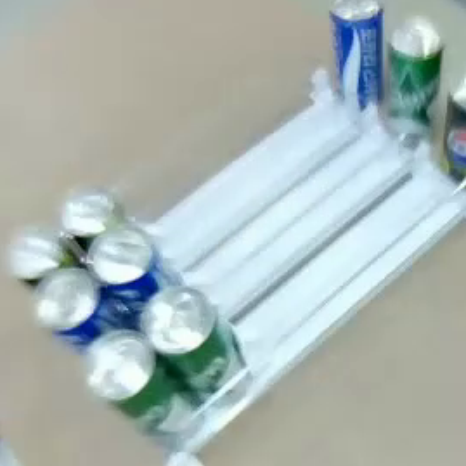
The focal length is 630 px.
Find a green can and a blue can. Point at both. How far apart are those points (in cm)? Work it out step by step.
Green can: pixel (414, 40), depth ≈ 52.6 cm
Blue can: pixel (357, 14), depth ≈ 55.5 cm
Difference across the image ≈ 6.3 cm
Depth difference = 55.5 − 52.6 = 2.9 cm
Total distance = √(difference across the image² + depth difference²) = √(6.3² + 2.9²) = 6.9 cm
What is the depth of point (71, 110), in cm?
73.0
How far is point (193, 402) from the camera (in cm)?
49.6
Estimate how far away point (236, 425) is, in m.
0.54
